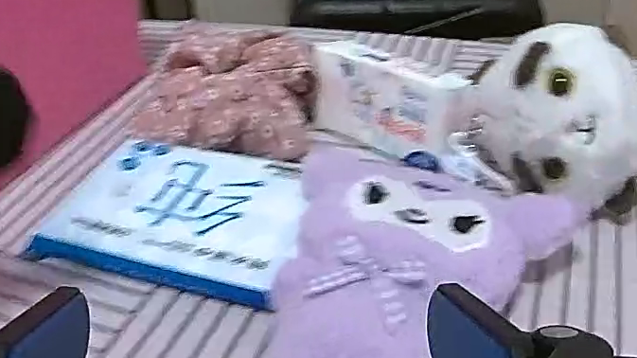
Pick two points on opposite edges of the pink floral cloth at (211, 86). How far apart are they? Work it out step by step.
Real span: about 8.4 cm
Opposite edges: (150, 77), (312, 102)
Span in the image = sqrt((312 - 150)^2 + (102 - 77)^2) = 164 px
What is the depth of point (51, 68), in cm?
35.4
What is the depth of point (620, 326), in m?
0.21
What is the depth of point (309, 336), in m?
0.20
